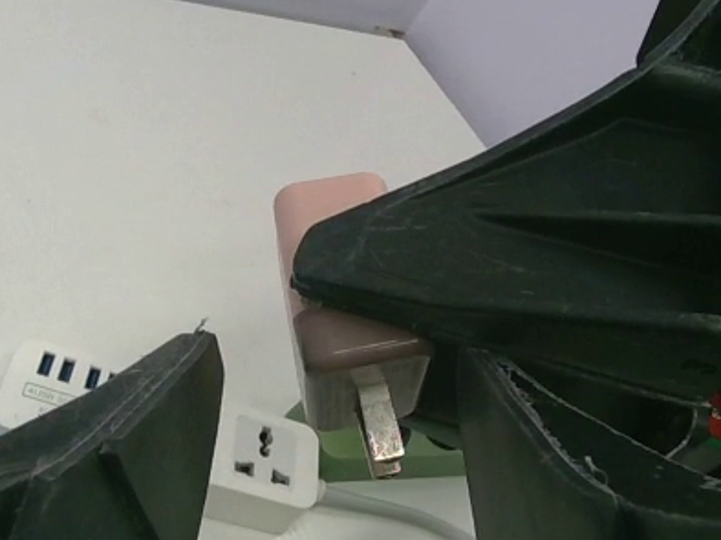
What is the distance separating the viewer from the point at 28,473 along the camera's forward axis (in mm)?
76

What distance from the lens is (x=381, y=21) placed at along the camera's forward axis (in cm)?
86.3

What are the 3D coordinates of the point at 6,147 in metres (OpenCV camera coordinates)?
(-0.214, -0.074, 0.429)

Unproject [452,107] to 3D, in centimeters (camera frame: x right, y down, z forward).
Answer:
(10.5, -18.5, 81.3)

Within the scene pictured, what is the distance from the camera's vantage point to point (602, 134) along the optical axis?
14.3cm

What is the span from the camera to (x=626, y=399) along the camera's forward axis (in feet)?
0.524

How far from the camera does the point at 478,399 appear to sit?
4.55 inches

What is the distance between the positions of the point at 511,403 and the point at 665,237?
0.151 feet

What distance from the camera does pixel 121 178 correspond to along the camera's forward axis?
464 millimetres

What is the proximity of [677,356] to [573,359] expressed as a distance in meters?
0.017

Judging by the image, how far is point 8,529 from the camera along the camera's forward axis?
0.062m

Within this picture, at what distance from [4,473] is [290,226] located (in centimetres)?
8.3

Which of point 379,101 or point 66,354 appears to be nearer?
point 66,354

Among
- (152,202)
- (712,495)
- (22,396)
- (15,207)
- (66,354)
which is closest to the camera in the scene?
(712,495)

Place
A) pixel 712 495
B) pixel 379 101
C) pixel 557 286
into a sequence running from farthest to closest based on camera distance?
pixel 379 101 > pixel 557 286 > pixel 712 495

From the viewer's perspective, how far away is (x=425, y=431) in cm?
17.9

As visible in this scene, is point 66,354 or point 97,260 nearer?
point 66,354

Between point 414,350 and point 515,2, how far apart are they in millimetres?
750

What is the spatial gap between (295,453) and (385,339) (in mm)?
250

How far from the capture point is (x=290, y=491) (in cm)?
35.1

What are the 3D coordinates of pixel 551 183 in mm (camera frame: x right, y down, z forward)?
(37, -17, 138)

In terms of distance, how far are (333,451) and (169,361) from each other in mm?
277
